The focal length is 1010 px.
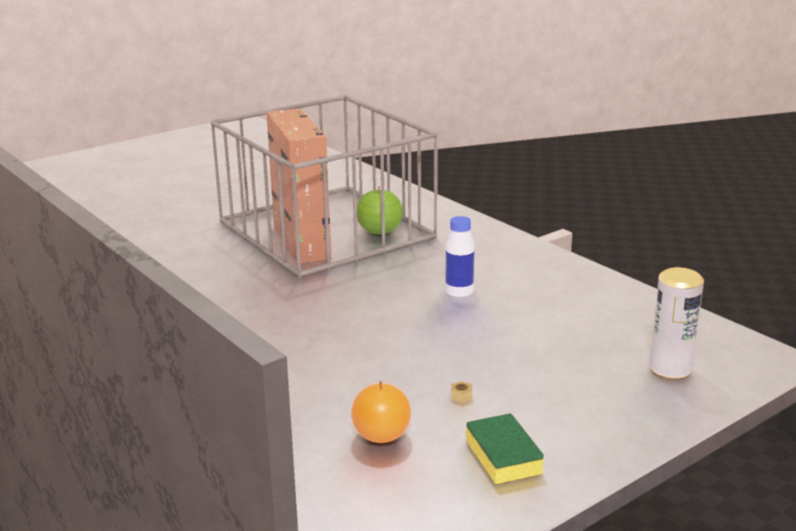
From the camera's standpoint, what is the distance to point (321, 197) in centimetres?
156.3

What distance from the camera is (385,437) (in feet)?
3.706

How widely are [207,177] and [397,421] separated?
3.206 feet

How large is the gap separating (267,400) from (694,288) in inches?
26.65

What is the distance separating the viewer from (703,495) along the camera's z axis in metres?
2.382

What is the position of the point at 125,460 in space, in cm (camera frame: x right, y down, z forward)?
(-27.6, 19.8, 102.2)

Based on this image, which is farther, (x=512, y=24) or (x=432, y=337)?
(x=512, y=24)

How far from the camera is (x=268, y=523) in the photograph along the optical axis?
2.524 feet

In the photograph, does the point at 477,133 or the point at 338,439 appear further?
the point at 477,133

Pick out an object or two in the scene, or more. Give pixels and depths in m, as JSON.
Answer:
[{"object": "box", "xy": [295, 149], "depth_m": 1.518}, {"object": "sponge", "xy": [504, 448], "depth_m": 1.097}]

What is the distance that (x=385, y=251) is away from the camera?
5.343 ft

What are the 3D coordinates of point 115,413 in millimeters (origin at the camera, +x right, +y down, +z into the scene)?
(-281, 147, 1005)

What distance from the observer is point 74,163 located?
6.725 feet

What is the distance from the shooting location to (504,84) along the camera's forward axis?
4.692m

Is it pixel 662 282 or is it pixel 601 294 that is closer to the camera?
pixel 662 282

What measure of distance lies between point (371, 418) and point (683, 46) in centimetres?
419.7

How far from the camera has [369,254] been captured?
5.285 ft

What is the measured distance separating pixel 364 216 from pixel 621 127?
3543 mm
